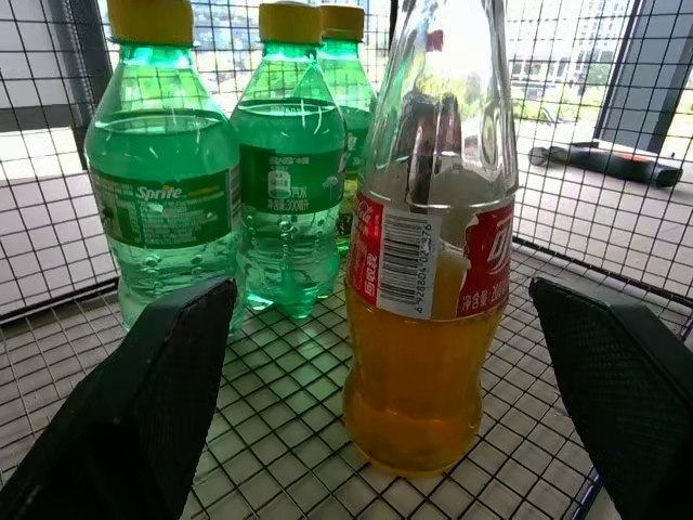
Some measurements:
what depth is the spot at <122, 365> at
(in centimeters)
Roughly 6.2 cm from the viewpoint.
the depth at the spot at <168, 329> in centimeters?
I'd say 6.8 cm.
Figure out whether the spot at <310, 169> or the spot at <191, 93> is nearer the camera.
The spot at <191, 93> is nearer the lens.
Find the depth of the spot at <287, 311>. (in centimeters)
Its depth is about 24.7 cm.
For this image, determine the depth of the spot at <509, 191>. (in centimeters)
The camera is 12.4 cm from the spot at <509, 191>.
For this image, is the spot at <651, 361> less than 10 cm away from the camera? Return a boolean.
True
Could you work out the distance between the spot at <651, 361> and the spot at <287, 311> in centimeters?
About 20.1 cm.
